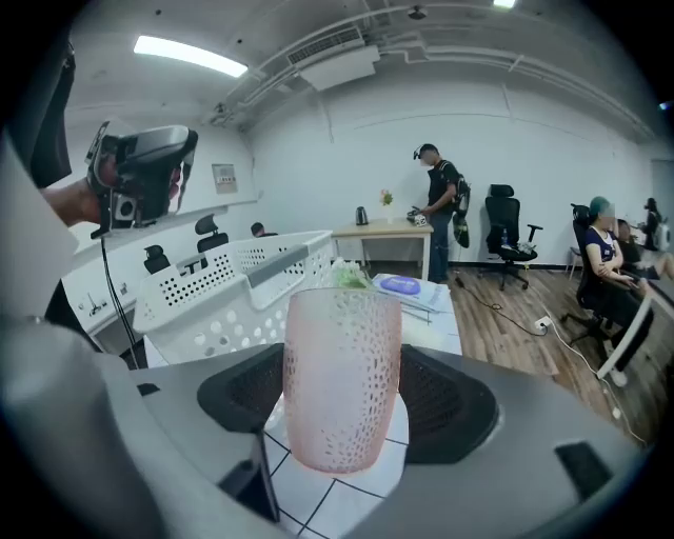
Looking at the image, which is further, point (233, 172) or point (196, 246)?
point (233, 172)

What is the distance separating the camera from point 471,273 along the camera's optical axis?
181.2cm

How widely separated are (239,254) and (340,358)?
44.0cm

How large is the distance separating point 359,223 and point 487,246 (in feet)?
5.683

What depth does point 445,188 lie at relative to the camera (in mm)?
1317

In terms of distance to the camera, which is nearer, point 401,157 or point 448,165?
point 448,165

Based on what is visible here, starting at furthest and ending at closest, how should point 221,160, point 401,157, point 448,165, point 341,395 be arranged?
point 221,160, point 401,157, point 448,165, point 341,395

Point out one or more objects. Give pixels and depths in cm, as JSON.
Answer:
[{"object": "cup", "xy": [341, 379], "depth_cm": 6.3}]

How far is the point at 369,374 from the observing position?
6.5 centimetres

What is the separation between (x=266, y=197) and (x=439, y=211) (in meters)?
2.970

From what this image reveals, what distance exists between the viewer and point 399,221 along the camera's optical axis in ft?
5.677

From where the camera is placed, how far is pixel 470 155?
4.618ft

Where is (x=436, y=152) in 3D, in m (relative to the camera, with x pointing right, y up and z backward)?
(1.030, 1.232, -1.300)

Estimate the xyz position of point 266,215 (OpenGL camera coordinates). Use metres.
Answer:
(-1.476, 1.099, -3.017)

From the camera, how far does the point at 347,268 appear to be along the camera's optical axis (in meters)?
0.423

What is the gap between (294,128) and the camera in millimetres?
2118

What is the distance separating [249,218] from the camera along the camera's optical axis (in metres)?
2.872

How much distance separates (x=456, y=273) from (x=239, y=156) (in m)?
4.241
